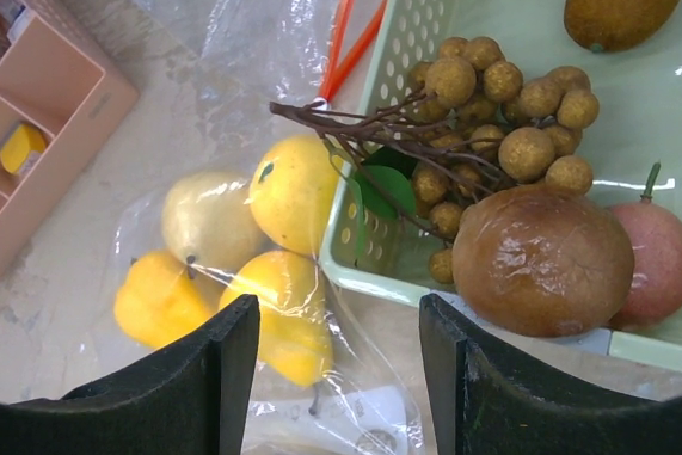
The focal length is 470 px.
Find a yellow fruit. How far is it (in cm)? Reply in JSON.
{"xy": [284, 281], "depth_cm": 28.7}
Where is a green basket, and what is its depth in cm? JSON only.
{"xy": [653, 92], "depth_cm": 27.6}
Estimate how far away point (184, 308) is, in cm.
32.0
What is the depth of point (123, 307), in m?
0.330
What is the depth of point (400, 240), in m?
0.321
